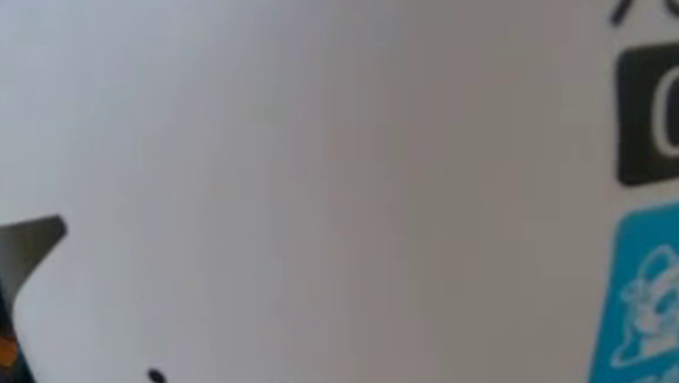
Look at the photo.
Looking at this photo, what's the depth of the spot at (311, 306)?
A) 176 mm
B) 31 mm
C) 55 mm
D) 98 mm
C
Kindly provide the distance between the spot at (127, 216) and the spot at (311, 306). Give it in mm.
15 mm
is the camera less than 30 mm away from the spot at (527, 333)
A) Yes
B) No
B
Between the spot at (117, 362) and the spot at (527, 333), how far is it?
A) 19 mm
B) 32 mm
B
